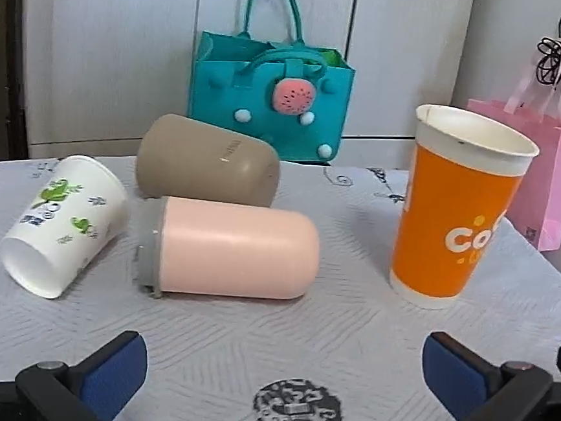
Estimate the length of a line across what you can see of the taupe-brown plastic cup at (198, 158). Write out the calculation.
True span ≈ 11.5 cm
Edge pixels: (138, 153), (279, 165)
Span in pixels = √((279 - 138)² + (165 - 153)²) = 142 px
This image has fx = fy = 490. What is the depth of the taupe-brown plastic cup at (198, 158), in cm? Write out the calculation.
Distance = focal length · true span / span in pixels = 490 · 11.5 / 142 = 39.7 cm
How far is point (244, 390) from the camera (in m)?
0.26
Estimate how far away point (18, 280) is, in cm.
29.0
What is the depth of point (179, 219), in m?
0.29
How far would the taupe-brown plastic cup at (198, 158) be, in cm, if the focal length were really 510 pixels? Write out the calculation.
Distance = focal length · true span / span in pixels = 510 · 11.5 / 142 = 41.3 cm
